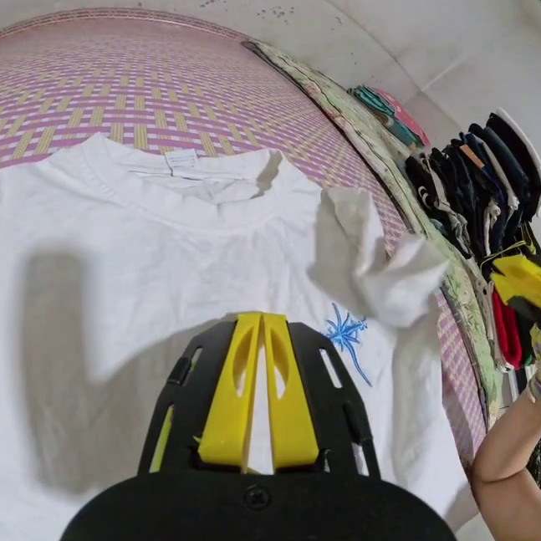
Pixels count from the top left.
[INFO] farther from viewpoint the spot at pixel x=381, y=189 vs the spot at pixel x=140, y=195: The spot at pixel x=381, y=189
[INFO] distance between the spot at pixel x=381, y=189 and the spot at pixel x=431, y=199: 0.20m
[INFO] the spot at pixel x=86, y=366 distance from lens: 0.12m
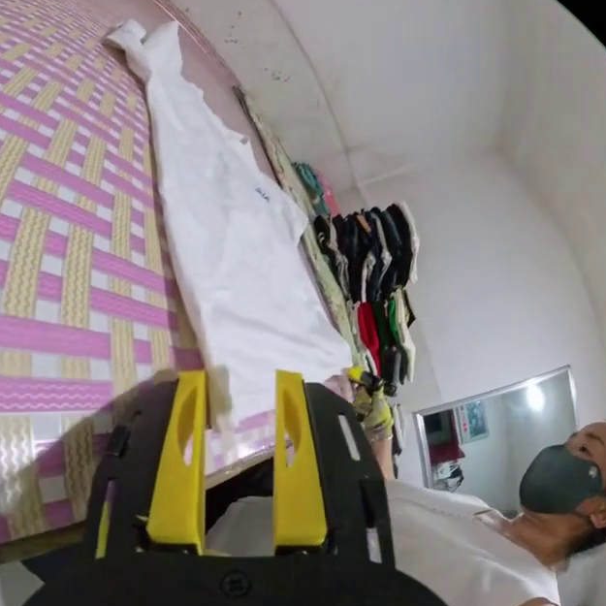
[INFO] farther from viewpoint the spot at pixel x=308, y=178 vs the spot at pixel x=97, y=161: The spot at pixel x=308, y=178
[INFO] distance between the spot at pixel x=377, y=179 and the spot at pixel x=97, y=161: 3.37m
[INFO] the spot at pixel x=123, y=159 distance from lens: 0.25m
